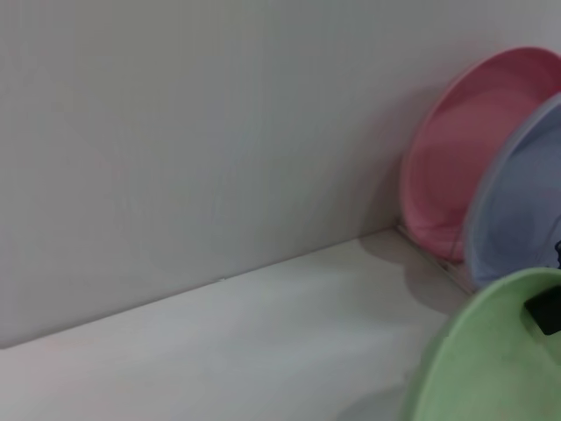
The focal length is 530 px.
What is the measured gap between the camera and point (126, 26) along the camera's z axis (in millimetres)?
311

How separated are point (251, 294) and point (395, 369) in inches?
5.34

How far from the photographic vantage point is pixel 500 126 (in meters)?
0.467

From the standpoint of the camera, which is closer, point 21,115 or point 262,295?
point 21,115

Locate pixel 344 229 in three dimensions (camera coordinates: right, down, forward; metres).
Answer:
(0.068, 0.016, 0.515)

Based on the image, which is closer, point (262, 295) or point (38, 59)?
point (38, 59)

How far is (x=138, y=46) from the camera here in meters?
0.321

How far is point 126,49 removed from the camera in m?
0.319

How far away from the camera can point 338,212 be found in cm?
49.7

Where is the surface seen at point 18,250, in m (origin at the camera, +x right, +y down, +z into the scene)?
(-0.174, 0.026, 0.366)

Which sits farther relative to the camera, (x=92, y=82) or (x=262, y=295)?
(x=262, y=295)

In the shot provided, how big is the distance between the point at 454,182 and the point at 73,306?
336 millimetres

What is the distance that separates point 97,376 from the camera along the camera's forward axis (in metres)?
0.391

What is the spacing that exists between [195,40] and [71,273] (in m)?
0.193

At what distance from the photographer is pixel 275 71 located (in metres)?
0.376

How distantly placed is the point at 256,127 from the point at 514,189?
0.197m

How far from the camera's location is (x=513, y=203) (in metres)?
0.406
